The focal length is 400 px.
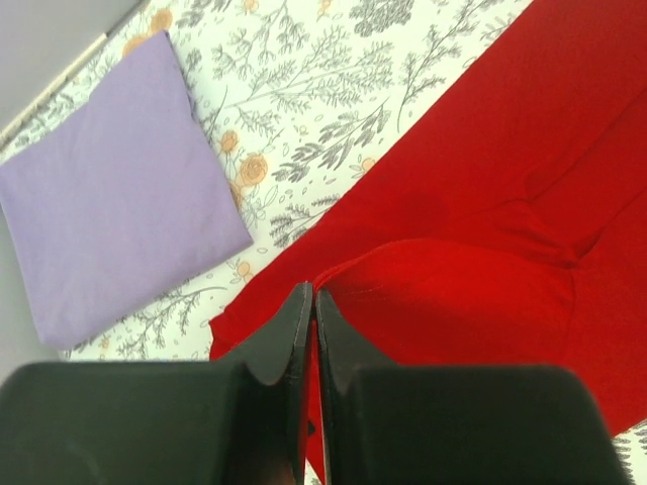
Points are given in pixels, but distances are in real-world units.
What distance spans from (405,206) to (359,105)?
9.5 cm

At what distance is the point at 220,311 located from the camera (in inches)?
13.88

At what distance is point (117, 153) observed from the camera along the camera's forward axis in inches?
15.18

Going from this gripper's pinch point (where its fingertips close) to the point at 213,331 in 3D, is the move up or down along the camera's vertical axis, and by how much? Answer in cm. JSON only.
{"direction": "down", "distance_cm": 5.6}

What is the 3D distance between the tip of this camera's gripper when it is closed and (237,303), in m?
0.188

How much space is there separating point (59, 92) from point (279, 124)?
0.296 metres

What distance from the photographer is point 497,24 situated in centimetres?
28.9

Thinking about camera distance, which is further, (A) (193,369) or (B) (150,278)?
(B) (150,278)

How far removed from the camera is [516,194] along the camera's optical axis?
26.8cm

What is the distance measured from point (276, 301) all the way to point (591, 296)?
216mm

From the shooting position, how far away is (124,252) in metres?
0.368

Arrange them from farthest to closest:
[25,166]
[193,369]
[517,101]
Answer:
[25,166], [517,101], [193,369]

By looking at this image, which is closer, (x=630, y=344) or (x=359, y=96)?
(x=630, y=344)

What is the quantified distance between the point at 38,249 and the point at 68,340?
3.93 inches

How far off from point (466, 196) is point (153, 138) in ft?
0.929

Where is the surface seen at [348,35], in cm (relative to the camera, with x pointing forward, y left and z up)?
(33.0, -2.7, 17.7)

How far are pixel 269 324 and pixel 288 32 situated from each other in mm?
326

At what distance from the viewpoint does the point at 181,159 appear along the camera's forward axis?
1.176 ft

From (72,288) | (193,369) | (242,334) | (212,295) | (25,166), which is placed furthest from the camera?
(25,166)

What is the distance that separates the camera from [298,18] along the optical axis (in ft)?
1.144

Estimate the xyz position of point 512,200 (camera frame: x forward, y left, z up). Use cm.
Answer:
(26.8, -13.4, 3.1)

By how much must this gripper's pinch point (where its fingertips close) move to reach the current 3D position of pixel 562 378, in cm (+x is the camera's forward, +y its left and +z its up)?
(-11.7, -2.2, 0.7)

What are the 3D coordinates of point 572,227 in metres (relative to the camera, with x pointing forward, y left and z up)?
(0.258, -0.169, 0.012)

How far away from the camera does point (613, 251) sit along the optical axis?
0.249m

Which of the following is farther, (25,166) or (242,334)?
(25,166)

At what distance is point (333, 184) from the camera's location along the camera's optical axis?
324 mm

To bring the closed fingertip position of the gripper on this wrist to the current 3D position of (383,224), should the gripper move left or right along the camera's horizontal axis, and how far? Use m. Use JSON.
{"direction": "right", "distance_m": 0.052}
